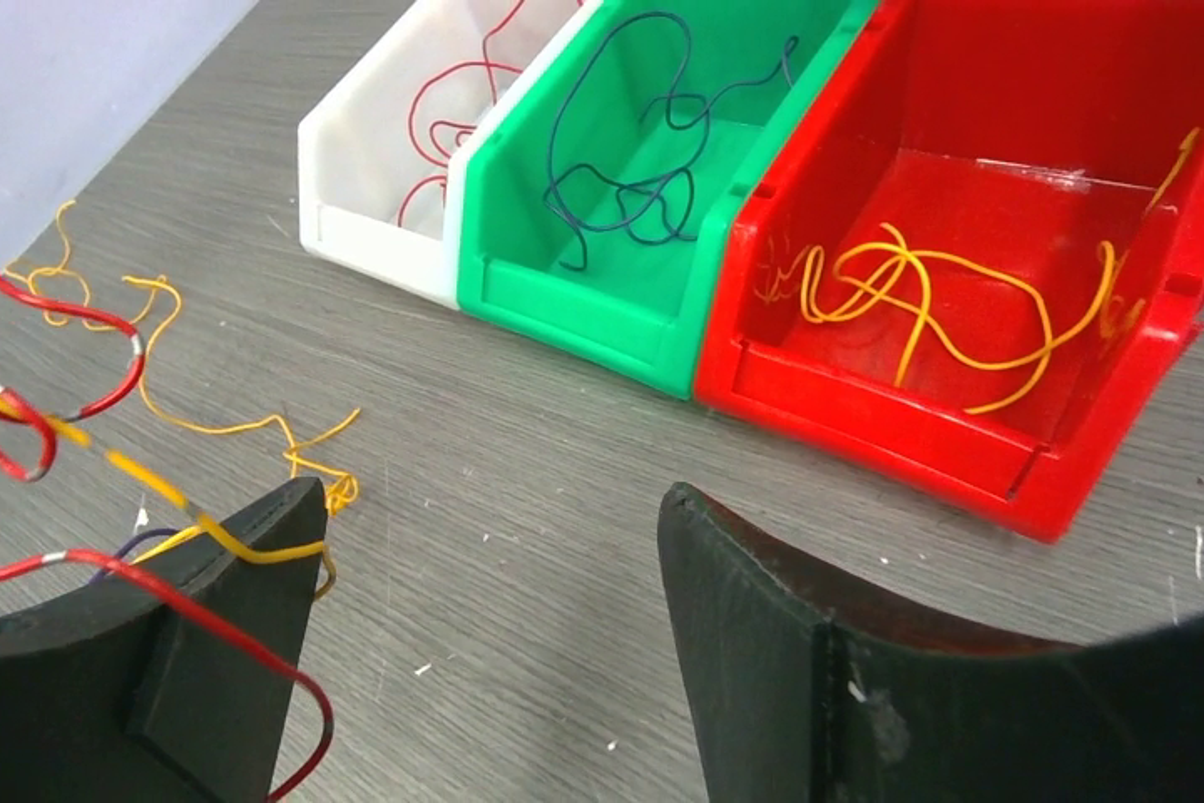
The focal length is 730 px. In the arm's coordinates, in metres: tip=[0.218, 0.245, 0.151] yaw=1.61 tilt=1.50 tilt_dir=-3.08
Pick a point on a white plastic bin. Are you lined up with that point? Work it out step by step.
White plastic bin: pixel (365, 166)
Spot straight below the gripper: (629, 675)
Error right in the picture ≈ -0.108 m
Error up in the picture ≈ 0.275 m
Picture right, in the arm's axes = (cos(yaw), sin(yaw)) = (cos(1.61), sin(1.61)) = (-0.039, 0.999)
Picture up, in the arm's axes = (-sin(yaw), cos(yaw)) = (-0.999, -0.039)
Move = error right * picture right + error up * picture up = -0.108 * (-0.039, 0.999) + 0.275 * (-0.999, -0.039) = (-0.271, -0.119) m
Target = tip + move = (0.218, 0.245) + (-0.271, -0.119) = (-0.053, 0.126) m
Length of the move = sqrt((-0.271)^2 + (-0.119)^2) = 0.296 m
Lined up (within 0.02 m)? 0.296 >= 0.02, so no
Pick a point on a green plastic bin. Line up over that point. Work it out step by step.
Green plastic bin: pixel (621, 310)
Spot straight below the gripper: (629, 675)
Error right in the picture ≈ 0.021 m
Error up in the picture ≈ 0.124 m
Picture right, in the arm's axes = (cos(yaw), sin(yaw)) = (cos(1.61), sin(1.61)) = (-0.039, 0.999)
Picture up, in the arm's axes = (-sin(yaw), cos(yaw)) = (-0.999, -0.039)
Move = error right * picture right + error up * picture up = 0.021 * (-0.039, 0.999) + 0.124 * (-0.999, -0.039) = (-0.125, 0.016) m
Target = tip + move = (0.218, 0.245) + (-0.125, 0.016) = (0.093, 0.261) m
Length of the move = sqrt((-0.125)^2 + 0.016^2) = 0.126 m
Lined up to begin with (within 0.02 m)? 0.126 >= 0.02, so no
